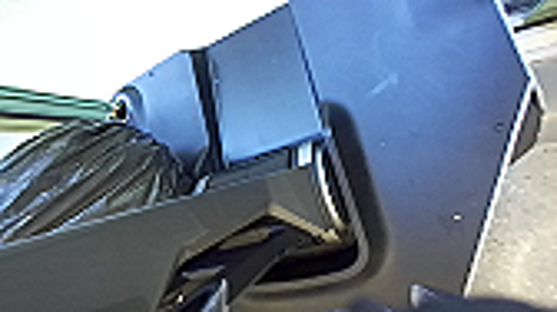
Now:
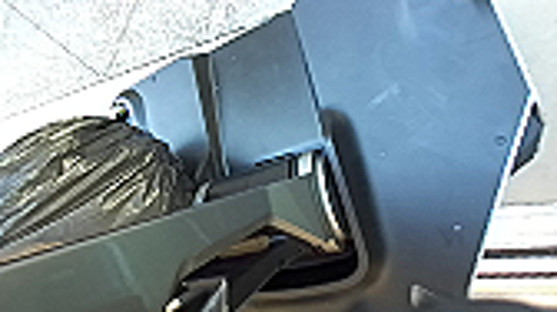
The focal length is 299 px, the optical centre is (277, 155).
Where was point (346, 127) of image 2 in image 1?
[345, 120]
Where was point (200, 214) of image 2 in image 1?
[197, 200]
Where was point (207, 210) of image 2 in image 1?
[204, 197]
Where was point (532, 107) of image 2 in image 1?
[531, 94]
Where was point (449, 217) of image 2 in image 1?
[449, 207]
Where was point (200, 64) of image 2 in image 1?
[199, 59]
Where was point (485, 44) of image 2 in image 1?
[483, 34]
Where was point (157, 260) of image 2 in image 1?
[158, 239]
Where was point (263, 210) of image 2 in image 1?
[262, 199]
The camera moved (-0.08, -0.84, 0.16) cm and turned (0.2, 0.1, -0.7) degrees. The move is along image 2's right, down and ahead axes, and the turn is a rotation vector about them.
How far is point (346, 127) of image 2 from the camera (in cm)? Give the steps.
Match in image 1: (345, 120)
Lens distortion: small
Without the rotation = (345, 120) rotated by (-0.2, -0.1, 0.7) degrees = (345, 122)
Disparity in y = 122 - 127 = -5 px, too small to triangulate
Estimated depth ≈ 39.7 cm
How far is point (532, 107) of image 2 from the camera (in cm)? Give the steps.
Match in image 1: (531, 94)
Lens distortion: small
Without the rotation = (531, 94) rotated by (-0.2, -0.1, 0.7) degrees = (531, 98)
Disparity in y = 98 - 107 = -9 px, too small to triangulate
Estimated depth ≈ 33.0 cm
